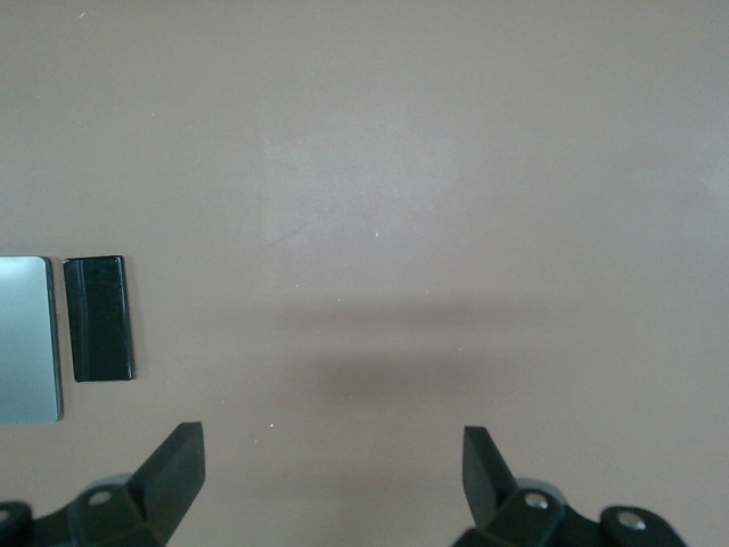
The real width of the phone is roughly 7.6 cm.
